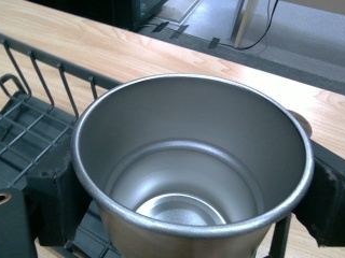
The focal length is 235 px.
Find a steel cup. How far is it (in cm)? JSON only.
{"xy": [190, 166], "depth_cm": 11.9}
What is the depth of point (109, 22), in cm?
135.4
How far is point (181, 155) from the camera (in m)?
0.118
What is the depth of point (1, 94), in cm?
27.7
